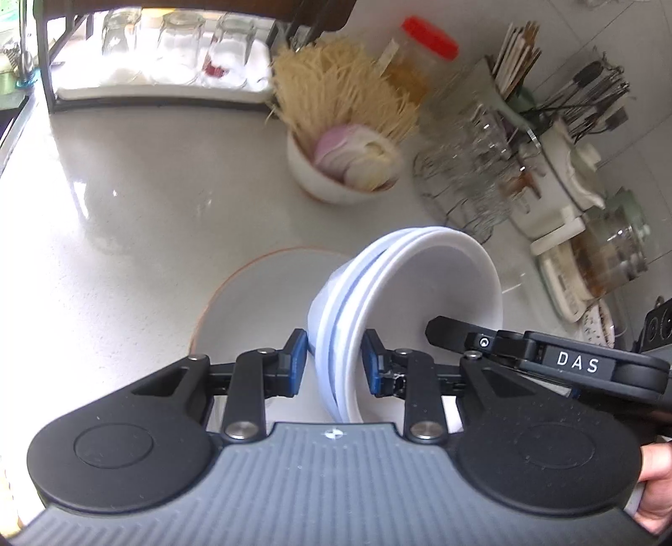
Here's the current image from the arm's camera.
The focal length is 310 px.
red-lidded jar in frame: yes
